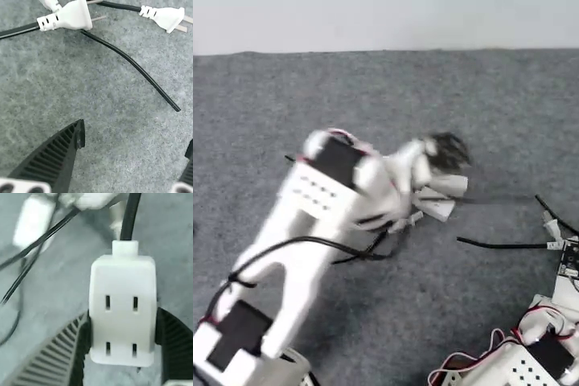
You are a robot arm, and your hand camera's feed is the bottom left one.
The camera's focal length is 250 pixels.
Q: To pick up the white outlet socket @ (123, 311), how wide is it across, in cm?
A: 3.3
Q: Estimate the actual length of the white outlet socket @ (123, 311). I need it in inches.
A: 2.4
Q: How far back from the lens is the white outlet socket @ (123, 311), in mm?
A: 118
